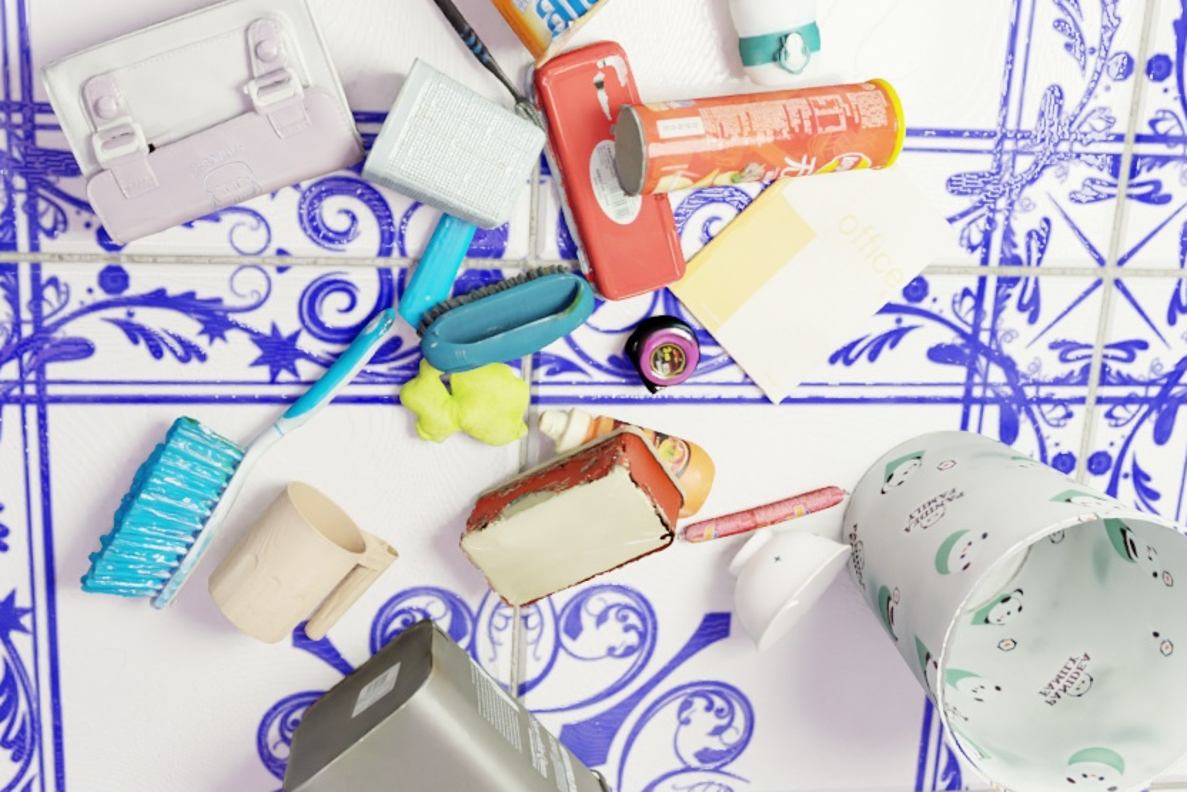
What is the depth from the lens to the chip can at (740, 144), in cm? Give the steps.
Opposite edges: (614, 153), (904, 121)
Actual size across the view ≈ 22.0 cm
Size in pixels = √((904 − 614)² + (153 − 121)²) = 292 px
Focal length ≈ 1310 px
Distance = focal length × actual size / size in pixels = 1310 × 22.0 / 292 = 98.7 cm
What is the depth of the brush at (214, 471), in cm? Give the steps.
Opposite edges: (392, 308), (150, 603)
Actual size across the view ≈ 30.2 cm
Size in pixels = √((392 − 150)² + (603 − 308)²) = 382 px
Distance = focal length × actual size / size in pixels = 1310 × 30.2 / 382 = 103.6 cm
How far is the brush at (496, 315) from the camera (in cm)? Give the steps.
Opposite edges: (420, 351), (595, 295)
Actual size across the view ≈ 14.3 cm
Size in pixels = √((595 − 420)² + (351 − 295)²) = 184 px
Distance = focal length × actual size / size in pixels = 1310 × 14.3 / 184 = 101.8 cm
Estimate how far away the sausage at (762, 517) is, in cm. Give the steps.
Opposite edges: (682, 538), (845, 494)
Actual size across the view ≈ 14.5 cm
Size in pixels = √((845 − 682)² + (538 − 494)²) = 169 px
Distance = focal length × actual size / size in pixels = 1310 × 14.5 / 169 = 112.4 cm
